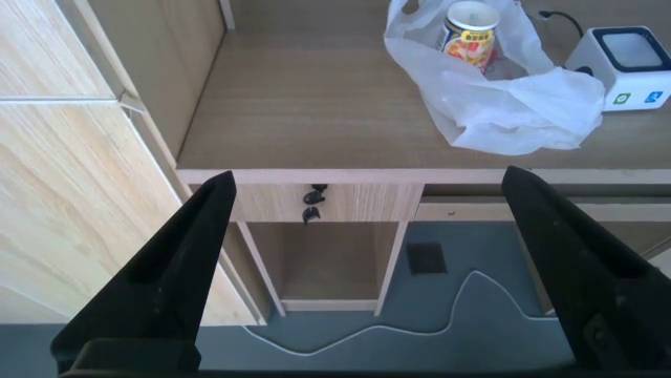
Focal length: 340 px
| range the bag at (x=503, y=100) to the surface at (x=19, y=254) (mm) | 800 |
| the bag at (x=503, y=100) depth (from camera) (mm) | 378 |
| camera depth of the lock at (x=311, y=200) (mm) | 507 |
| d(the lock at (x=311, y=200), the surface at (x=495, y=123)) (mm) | 265 |
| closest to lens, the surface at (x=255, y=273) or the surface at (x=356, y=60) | surface at (x=356, y=60) |
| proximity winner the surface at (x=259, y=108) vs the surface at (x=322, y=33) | surface at (x=259, y=108) |
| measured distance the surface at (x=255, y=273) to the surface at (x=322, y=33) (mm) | 591 |
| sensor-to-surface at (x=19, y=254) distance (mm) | 587 |
